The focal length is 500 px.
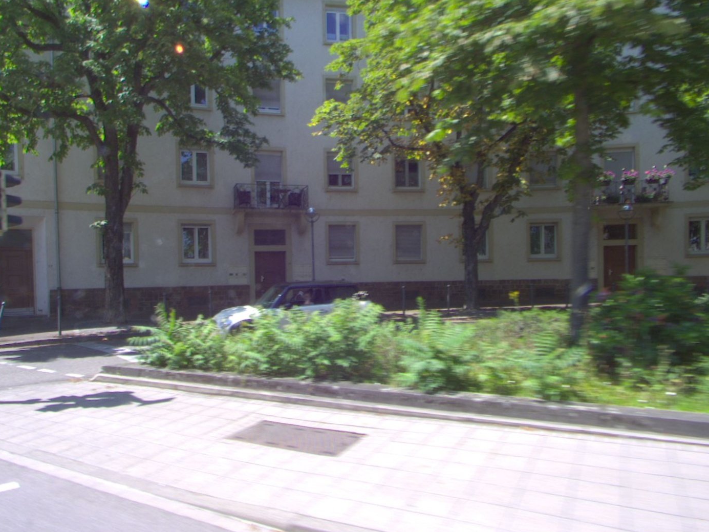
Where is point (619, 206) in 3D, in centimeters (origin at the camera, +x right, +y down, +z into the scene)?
(1087, -236, 2201)

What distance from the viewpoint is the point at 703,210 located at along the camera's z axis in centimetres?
2253

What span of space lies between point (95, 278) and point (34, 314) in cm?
236

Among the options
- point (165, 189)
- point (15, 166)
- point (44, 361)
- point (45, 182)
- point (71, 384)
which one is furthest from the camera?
point (15, 166)

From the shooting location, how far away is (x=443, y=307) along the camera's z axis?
68.7 ft

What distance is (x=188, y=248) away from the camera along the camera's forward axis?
66.3ft

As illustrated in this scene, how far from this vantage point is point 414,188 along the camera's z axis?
22879 mm

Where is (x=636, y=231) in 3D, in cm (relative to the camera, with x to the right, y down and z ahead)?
(1213, -140, 2305)

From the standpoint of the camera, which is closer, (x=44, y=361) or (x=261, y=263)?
(x=44, y=361)

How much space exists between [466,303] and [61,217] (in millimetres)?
15275

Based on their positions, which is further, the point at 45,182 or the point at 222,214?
the point at 222,214

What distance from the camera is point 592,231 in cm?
789

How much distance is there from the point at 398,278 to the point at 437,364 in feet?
56.0

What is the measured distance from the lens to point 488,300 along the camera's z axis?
22.9 m

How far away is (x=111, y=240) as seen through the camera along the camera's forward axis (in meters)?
15.1

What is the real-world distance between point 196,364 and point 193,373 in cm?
24

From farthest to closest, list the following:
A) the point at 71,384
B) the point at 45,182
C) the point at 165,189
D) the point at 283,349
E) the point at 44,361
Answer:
the point at 165,189 → the point at 45,182 → the point at 44,361 → the point at 71,384 → the point at 283,349

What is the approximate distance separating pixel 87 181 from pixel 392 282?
12.9 m

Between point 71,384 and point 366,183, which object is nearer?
point 71,384

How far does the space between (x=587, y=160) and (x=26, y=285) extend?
18.3 meters

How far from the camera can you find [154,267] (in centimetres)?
1906

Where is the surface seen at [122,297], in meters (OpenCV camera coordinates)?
(-7.36, 0.95, 15.31)

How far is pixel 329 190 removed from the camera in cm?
2177
